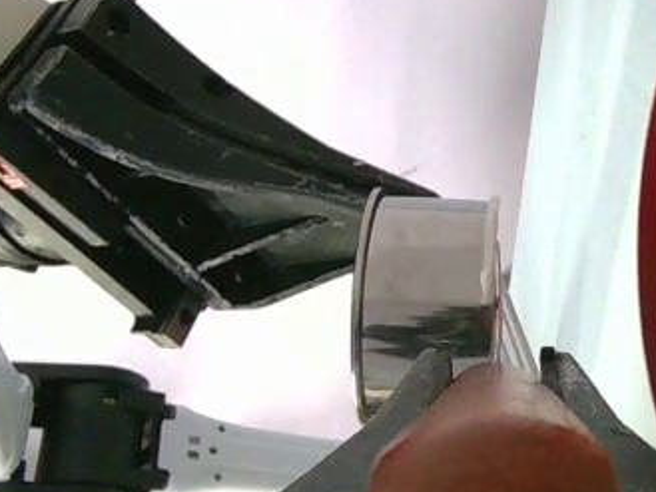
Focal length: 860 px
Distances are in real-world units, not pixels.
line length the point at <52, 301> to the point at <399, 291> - 0.823 m
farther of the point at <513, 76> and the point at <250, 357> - The point at <250, 357>
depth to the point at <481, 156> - 0.920 m
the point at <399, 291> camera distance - 0.223 m
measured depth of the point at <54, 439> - 0.584 m
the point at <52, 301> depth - 0.986 m
